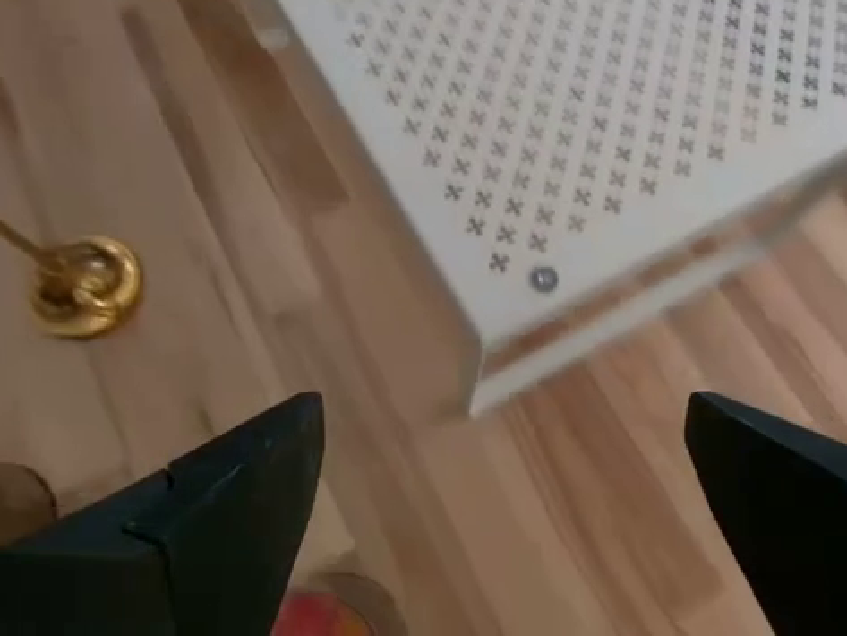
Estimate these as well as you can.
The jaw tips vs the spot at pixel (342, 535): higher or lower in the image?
In the image, the jaw tips appear higher than the spot at pixel (342, 535).

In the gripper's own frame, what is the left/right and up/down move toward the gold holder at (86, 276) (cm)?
Shift 23.7 cm to the left and 4.4 cm down.

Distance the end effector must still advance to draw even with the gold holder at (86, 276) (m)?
0.234 m.

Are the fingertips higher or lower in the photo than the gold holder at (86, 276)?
The fingertips are lower in the photo.

